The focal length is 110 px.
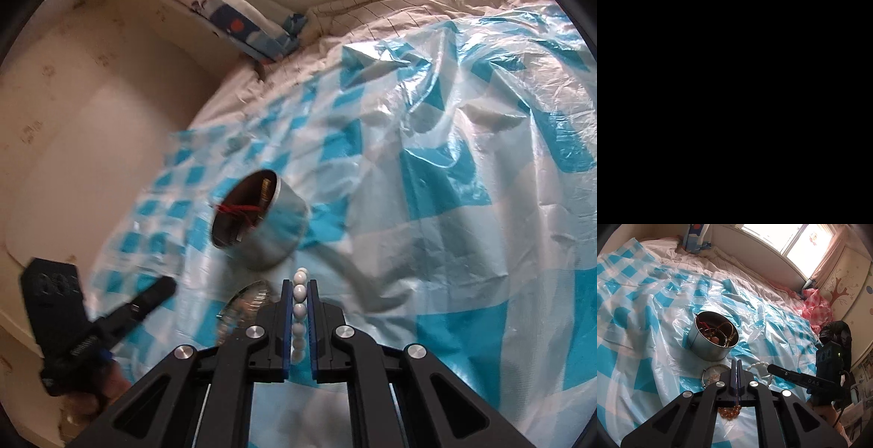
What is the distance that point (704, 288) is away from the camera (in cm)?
39.7

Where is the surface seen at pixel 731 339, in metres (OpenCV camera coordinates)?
(-0.006, 0.006, 0.219)

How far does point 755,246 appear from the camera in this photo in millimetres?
772

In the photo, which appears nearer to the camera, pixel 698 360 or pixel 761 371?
pixel 698 360

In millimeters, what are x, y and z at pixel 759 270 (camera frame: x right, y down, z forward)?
(275, -715, 973)

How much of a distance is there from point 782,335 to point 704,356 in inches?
11.71

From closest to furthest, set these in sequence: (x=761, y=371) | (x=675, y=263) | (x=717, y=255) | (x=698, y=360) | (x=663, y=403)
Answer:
(x=663, y=403) → (x=698, y=360) → (x=761, y=371) → (x=675, y=263) → (x=717, y=255)

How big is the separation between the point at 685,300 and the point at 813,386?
35.6 cm

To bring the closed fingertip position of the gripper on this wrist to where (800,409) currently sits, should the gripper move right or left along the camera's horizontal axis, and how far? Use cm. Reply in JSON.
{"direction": "right", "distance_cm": 4.3}

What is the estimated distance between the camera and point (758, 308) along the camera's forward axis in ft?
1.563

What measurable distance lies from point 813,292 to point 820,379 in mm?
1357

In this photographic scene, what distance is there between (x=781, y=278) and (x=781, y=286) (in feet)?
0.350

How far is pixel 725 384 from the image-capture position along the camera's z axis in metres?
0.076

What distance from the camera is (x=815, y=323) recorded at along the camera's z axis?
0.885 metres

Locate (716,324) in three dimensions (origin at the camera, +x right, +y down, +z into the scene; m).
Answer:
(-0.041, -0.028, 0.245)

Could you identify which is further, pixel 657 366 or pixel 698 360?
pixel 698 360

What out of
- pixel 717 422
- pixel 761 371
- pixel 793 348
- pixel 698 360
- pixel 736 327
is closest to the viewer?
pixel 717 422

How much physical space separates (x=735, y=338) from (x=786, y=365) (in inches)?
7.26

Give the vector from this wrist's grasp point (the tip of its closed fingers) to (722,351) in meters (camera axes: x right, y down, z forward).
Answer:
(-0.020, -0.008, 0.057)

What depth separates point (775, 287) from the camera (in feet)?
3.481

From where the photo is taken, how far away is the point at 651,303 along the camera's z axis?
0.583 feet

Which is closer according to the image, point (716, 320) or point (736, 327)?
point (716, 320)

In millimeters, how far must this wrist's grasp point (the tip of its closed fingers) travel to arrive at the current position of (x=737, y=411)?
90

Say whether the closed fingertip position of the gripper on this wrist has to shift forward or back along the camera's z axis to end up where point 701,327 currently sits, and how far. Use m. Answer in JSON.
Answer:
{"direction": "forward", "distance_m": 0.078}

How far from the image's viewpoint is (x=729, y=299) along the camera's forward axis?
42.4cm

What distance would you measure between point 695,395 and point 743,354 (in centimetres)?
19.2

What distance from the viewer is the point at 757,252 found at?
32.58 inches
